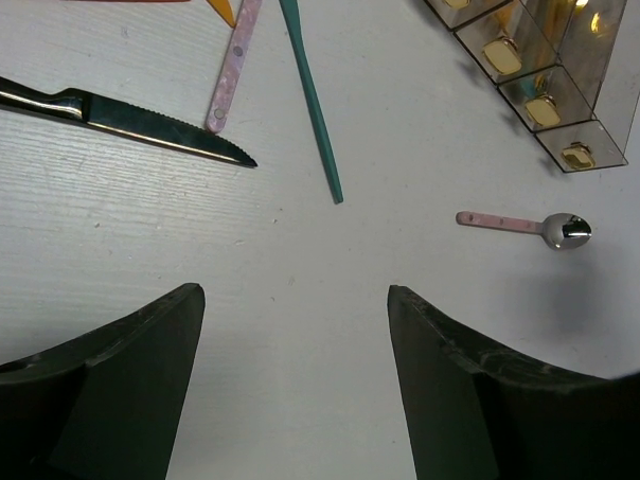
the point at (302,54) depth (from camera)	30.9 cm
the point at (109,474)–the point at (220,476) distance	22.3 cm
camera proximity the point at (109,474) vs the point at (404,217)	The point at (109,474)
